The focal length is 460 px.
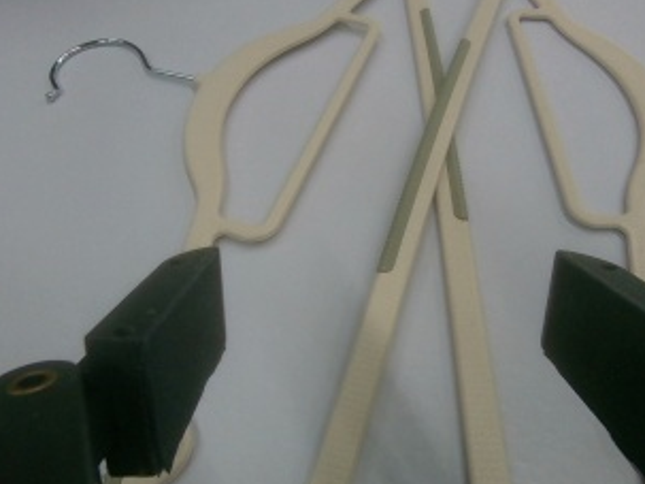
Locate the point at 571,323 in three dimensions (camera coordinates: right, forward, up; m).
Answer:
(0.048, 0.088, -0.016)

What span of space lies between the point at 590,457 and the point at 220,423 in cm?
12.2

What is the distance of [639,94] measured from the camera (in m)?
0.234

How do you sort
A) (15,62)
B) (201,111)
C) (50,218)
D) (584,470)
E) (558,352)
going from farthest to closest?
(15,62) → (201,111) → (50,218) → (584,470) → (558,352)

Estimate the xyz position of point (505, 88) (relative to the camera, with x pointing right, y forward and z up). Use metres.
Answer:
(0.096, 0.238, 0.080)

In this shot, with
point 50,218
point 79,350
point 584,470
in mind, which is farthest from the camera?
point 50,218

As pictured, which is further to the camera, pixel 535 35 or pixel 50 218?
pixel 535 35

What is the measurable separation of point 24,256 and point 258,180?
9.8cm

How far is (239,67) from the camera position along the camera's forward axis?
24.5 cm

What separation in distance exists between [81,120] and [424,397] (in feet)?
0.657

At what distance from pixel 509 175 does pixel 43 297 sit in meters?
0.200

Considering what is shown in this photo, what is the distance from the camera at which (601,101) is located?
233 millimetres

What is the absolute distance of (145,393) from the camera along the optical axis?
66mm

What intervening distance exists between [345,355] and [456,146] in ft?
0.373

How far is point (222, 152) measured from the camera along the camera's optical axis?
215mm

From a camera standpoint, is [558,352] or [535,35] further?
[535,35]

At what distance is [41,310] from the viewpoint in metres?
0.177

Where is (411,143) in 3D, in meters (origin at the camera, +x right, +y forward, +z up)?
(0.043, 0.219, 0.047)

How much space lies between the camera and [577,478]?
0.143m

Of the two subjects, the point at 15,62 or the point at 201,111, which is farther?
the point at 15,62

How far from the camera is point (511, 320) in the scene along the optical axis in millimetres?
171

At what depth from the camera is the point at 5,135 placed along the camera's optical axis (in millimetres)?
222

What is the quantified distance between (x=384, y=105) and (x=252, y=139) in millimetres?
68
